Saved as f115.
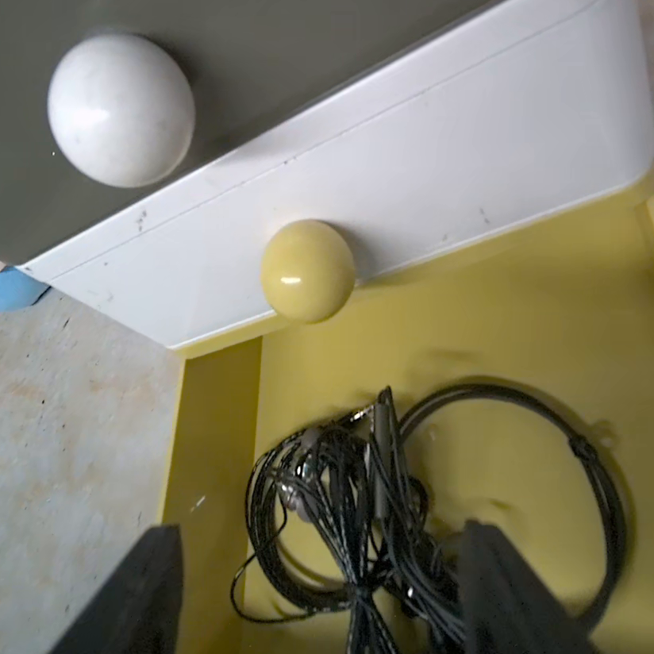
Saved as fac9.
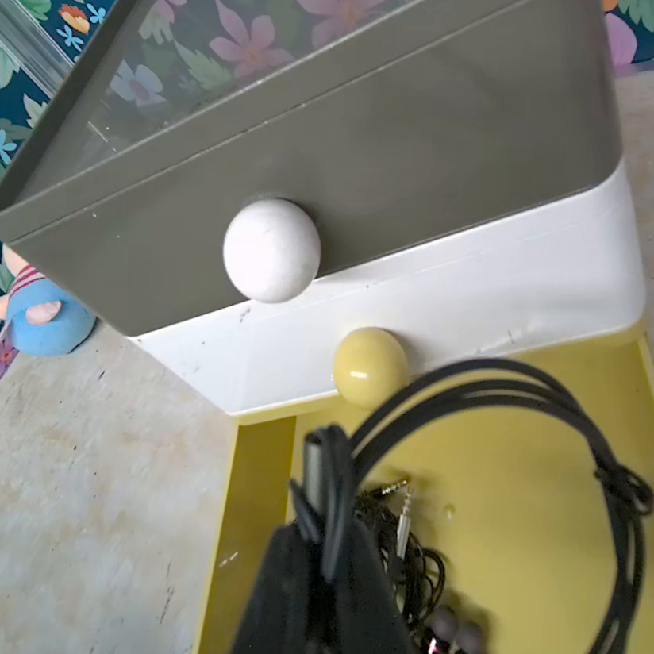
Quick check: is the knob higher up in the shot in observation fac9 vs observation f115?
no
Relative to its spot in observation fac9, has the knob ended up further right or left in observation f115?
left
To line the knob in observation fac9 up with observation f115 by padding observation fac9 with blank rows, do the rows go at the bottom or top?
bottom
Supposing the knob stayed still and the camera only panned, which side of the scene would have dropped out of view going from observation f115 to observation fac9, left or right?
right
